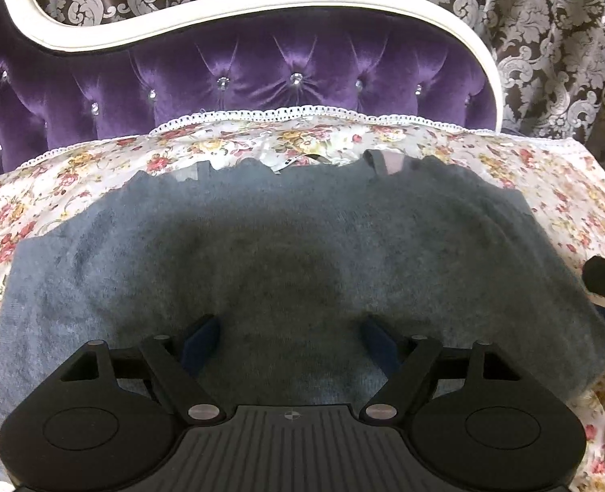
What's the depth of the flowery bedspread near column 93, row 167 in this frame?
=> ~25.1 cm
From this vantage point, how far off is the surface at column 35, row 214?
=> ~20.2 cm
camera to the purple buttoned headboard near column 254, row 74 distance pls
=> ~33.0 cm
closer to camera: the surface at column 272, row 265 or the surface at column 491, row 169?
=> the surface at column 272, row 265
Which is nearest the camera out of the surface at column 325, row 153 and the surface at column 178, row 104?
=> the surface at column 325, row 153
